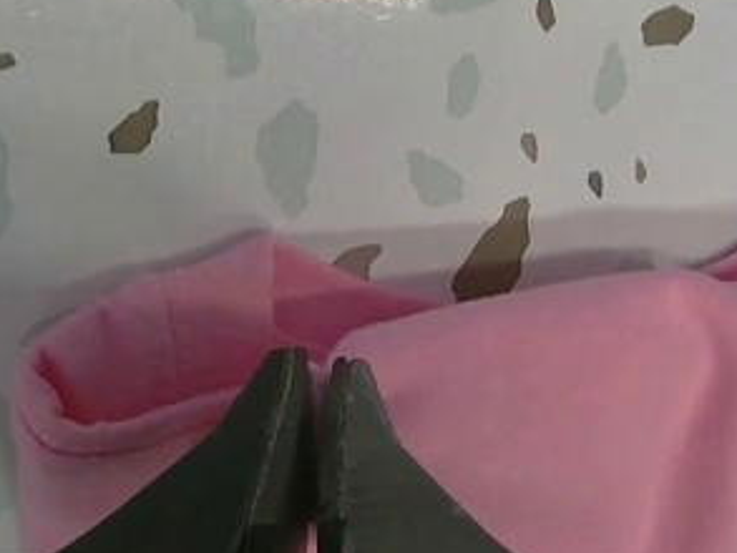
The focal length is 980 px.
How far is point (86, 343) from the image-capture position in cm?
15.5

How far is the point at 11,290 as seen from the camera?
154 millimetres

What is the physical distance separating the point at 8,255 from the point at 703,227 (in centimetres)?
14.7

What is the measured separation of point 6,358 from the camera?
0.515 feet

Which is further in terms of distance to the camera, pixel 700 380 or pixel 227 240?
pixel 700 380

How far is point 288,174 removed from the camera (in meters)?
0.17

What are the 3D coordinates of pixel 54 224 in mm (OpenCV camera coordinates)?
(-49, -8, 154)

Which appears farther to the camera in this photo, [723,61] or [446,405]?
[723,61]

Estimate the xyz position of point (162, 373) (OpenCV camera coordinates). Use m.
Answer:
(-0.033, 0.015, 0.159)

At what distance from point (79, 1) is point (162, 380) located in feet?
0.20

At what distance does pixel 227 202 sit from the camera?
0.17 metres

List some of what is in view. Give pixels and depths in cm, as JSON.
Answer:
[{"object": "pink cloth", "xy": [685, 405], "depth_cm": 19.4}]

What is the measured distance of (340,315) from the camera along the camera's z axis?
0.586 ft

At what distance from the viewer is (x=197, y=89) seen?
157mm

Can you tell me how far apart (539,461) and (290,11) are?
9.1 cm

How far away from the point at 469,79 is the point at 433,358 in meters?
0.05

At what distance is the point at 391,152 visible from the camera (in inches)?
6.96

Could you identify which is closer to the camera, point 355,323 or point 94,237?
point 94,237
